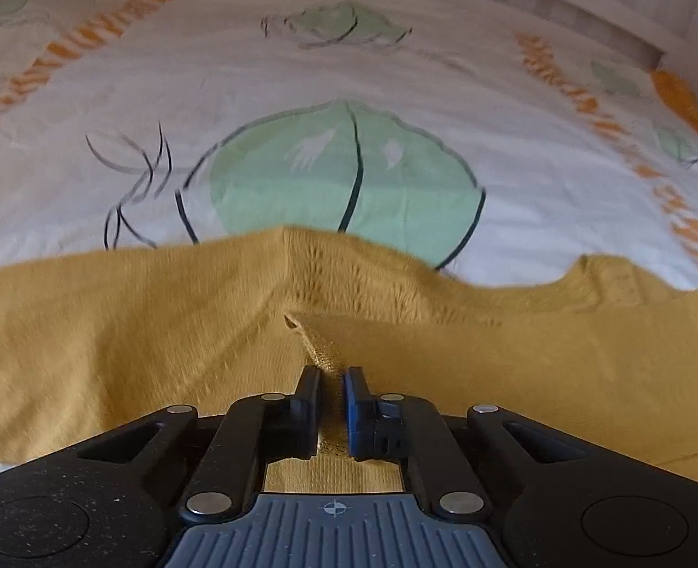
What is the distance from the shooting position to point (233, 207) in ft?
0.92

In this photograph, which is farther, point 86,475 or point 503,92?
point 503,92

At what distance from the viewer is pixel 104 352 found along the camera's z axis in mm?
183

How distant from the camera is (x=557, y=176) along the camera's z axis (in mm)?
401

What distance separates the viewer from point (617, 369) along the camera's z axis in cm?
22.6

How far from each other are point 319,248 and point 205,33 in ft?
1.64

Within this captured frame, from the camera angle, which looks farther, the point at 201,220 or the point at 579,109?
the point at 579,109

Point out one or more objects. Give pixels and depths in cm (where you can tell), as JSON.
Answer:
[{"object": "sweater", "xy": [81, 343], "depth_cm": 18.2}, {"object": "folded sleeve", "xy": [325, 343]}]

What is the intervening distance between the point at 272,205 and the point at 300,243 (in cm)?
4.1

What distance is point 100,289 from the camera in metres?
0.21

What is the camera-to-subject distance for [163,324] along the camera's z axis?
208 mm

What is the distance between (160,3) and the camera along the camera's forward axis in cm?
65.6

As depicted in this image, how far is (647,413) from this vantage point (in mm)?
204

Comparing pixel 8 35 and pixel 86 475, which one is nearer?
pixel 86 475

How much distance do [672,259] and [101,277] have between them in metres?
0.48

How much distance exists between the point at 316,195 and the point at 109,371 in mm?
187

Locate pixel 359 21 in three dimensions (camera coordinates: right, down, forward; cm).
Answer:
(2.3, -48.6, 68.6)

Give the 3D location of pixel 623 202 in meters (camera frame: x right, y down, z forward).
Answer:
(0.296, -0.086, 0.386)
